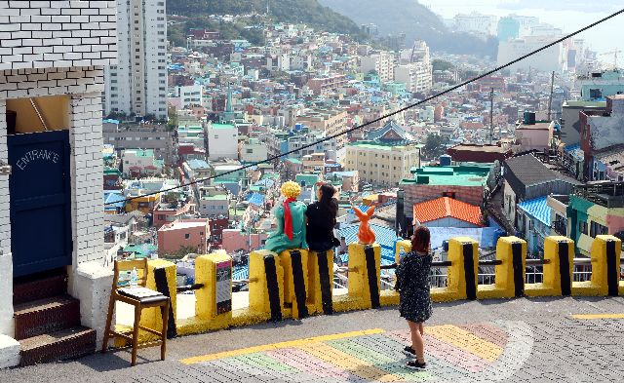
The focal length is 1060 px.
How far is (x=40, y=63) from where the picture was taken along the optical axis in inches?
260

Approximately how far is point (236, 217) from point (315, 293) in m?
70.6

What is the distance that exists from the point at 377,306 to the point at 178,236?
58.1 meters

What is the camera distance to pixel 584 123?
3341 centimetres

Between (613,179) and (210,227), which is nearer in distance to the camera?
(613,179)

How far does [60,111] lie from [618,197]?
1710cm

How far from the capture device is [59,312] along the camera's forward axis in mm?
7098

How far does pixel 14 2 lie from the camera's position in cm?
648

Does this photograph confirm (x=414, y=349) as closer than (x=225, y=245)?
Yes

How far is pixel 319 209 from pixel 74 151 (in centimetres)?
209

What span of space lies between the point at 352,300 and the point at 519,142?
124ft

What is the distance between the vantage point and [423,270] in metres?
7.04

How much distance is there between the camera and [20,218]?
692 centimetres

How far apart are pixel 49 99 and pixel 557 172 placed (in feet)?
85.9

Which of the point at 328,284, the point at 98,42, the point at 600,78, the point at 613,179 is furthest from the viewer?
the point at 600,78

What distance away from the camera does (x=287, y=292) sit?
8305 millimetres

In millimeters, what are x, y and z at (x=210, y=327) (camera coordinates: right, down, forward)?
(-747, 1000, 7801)

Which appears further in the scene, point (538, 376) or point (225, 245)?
point (225, 245)

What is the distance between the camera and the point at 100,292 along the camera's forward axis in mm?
7133

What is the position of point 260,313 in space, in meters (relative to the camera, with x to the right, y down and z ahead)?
(-0.39, 0.93, 8.15)

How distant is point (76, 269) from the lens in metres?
7.21

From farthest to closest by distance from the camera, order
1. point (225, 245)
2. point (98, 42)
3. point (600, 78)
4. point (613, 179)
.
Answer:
point (225, 245), point (600, 78), point (613, 179), point (98, 42)

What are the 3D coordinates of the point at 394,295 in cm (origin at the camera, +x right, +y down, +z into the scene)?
(68, 86, 873)
